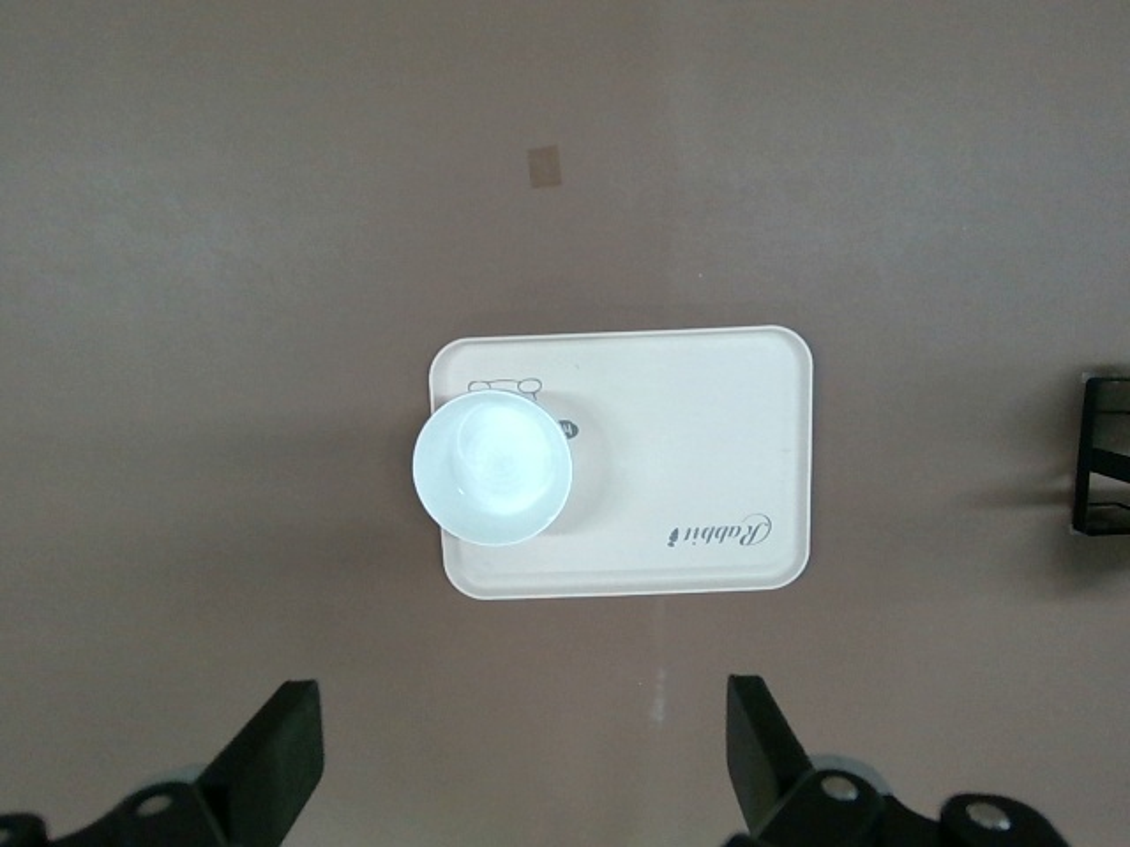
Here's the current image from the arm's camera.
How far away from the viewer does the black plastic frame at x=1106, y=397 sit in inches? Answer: 21.4 inches
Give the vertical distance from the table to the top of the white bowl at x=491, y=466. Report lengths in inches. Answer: 1.9 inches
